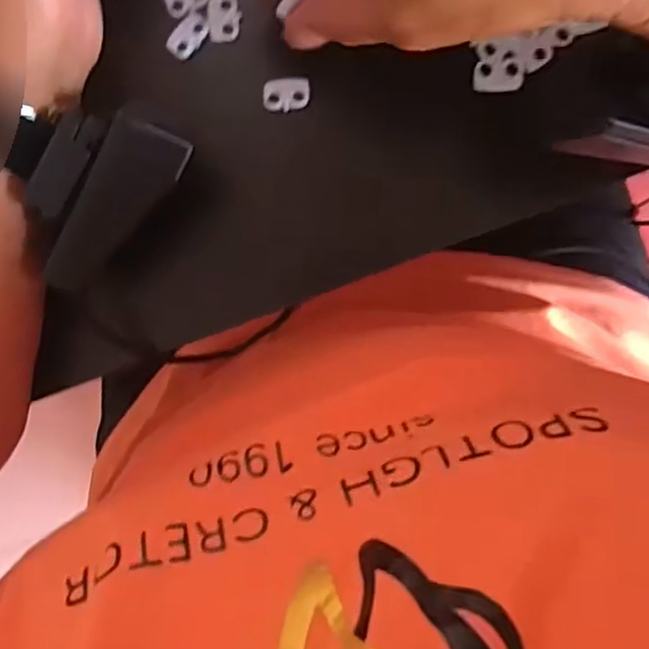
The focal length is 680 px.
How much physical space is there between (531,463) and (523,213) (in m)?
0.122

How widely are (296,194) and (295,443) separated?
0.403 feet

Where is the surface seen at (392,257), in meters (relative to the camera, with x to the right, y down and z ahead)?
(0.028, -0.031, 0.304)

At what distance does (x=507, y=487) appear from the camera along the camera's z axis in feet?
0.641

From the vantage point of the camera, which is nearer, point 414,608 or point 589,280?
point 414,608

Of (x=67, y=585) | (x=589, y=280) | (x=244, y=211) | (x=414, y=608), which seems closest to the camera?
(x=414, y=608)

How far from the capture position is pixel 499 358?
0.268 metres

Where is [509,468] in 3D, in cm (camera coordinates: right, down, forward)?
(5.0, 3.9, 20.0)

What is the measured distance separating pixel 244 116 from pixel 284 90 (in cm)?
2.8

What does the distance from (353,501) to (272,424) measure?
46mm

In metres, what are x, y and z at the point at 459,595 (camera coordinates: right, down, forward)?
(0.031, 0.063, 0.171)

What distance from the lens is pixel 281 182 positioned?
0.302 m

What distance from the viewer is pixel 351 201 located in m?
0.303

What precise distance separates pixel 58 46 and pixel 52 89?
15 mm

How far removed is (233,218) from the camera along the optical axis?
301mm

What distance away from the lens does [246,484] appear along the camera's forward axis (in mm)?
219

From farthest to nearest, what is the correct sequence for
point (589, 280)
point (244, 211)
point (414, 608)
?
point (589, 280)
point (244, 211)
point (414, 608)

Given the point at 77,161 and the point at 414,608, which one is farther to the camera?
the point at 77,161

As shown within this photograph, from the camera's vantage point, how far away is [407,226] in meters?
0.301

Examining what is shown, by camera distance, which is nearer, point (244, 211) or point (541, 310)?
point (244, 211)

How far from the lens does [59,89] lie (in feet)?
0.748

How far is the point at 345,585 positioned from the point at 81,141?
0.525 feet

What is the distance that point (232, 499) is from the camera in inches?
8.48
